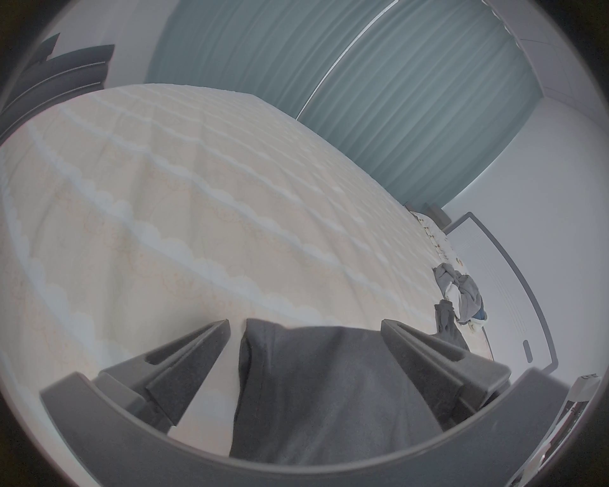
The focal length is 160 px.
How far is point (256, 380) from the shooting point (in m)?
0.074

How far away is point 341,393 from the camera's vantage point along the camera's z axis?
0.304 ft

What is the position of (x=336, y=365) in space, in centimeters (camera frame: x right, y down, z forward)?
(2.5, 9.4, 10.8)

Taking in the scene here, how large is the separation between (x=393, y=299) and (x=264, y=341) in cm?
21.1

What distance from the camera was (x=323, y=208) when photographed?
0.878 ft

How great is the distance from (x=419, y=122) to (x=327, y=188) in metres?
1.414

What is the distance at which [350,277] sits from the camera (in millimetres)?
198

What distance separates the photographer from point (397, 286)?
0.858 ft

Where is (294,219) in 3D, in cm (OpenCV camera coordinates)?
(-1.2, -3.0, 20.3)

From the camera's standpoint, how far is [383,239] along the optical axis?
35.8 centimetres

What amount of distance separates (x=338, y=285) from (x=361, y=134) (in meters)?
1.433

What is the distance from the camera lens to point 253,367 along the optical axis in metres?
0.081

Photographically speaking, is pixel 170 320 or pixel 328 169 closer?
pixel 170 320

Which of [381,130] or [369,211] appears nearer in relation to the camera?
[369,211]

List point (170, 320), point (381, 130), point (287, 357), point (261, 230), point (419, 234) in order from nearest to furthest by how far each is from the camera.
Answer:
point (170, 320), point (287, 357), point (261, 230), point (419, 234), point (381, 130)

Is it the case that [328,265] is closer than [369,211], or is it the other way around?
[328,265]

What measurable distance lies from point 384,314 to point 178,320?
220mm

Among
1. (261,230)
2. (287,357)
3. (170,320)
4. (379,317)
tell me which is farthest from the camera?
(379,317)

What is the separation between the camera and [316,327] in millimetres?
128

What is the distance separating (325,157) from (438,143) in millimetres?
1340

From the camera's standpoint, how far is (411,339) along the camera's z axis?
6.4 centimetres

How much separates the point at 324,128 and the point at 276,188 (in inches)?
51.08

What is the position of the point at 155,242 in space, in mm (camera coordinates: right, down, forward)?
(-104, -1, 92)
